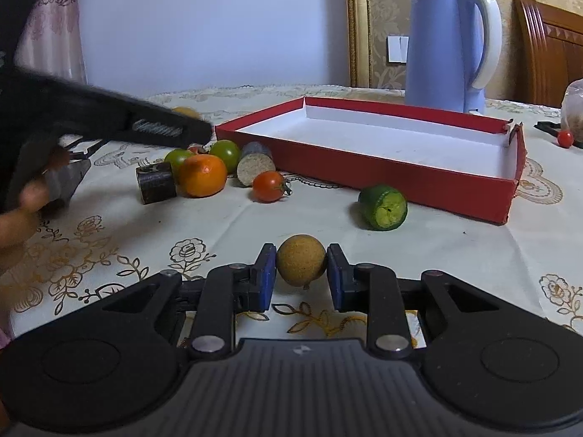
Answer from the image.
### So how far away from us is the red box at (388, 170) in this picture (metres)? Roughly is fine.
The red box at (388, 170) sits about 0.24 m away.

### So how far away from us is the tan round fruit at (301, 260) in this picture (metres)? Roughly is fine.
The tan round fruit at (301, 260) sits about 0.13 m away.

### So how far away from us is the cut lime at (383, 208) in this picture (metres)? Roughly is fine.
The cut lime at (383, 208) sits about 0.21 m away.

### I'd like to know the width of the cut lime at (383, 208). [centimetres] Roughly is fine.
I'd put it at 3 cm.

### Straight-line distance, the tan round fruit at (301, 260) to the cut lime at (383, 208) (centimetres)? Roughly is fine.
The distance is about 10 cm.

